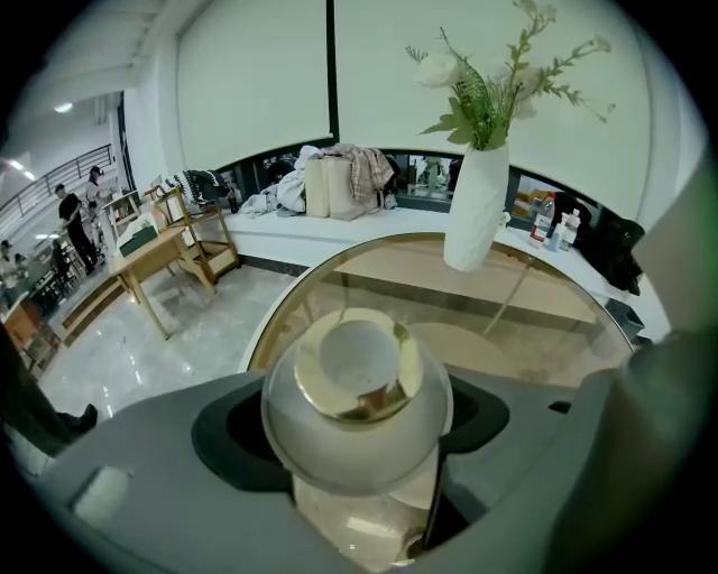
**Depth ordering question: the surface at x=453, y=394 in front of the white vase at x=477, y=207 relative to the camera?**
yep

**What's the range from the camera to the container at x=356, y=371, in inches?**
The range from the camera to the container at x=356, y=371 is 2.8 inches.

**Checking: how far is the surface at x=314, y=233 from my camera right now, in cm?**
The camera is separated from the surface at x=314, y=233 by 80.8 centimetres.

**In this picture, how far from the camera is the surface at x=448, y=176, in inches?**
Measured from the camera, the surface at x=448, y=176 is 30.2 inches away.

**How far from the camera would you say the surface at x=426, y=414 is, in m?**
Along the camera's viewing axis, the surface at x=426, y=414 is 0.066 metres out.

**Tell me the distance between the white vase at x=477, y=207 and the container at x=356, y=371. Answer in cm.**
distance from the white vase at x=477, y=207 to the container at x=356, y=371 is roughly 24.0 centimetres

